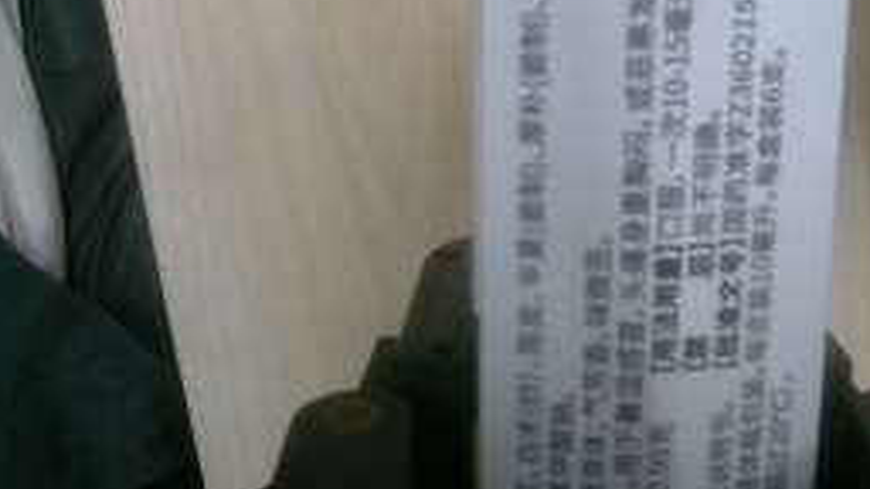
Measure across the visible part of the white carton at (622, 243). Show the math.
Physical size ~ 3.2 cm
Edges: (474, 242), (830, 245)
Size in the image = sqrt((830 - 474)**2 + (245 - 242)**2) = 356 px
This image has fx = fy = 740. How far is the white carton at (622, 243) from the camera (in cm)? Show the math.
Distance = focal length * physical size / size in the image = 740 * 3.2 / 356 = 6.7 cm
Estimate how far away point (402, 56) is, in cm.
18.2
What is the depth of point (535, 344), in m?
0.07
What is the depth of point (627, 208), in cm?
6.2
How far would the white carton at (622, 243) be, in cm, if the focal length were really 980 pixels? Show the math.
Distance = focal length * physical size / size in the image = 980 * 3.2 / 356 = 8.8 cm
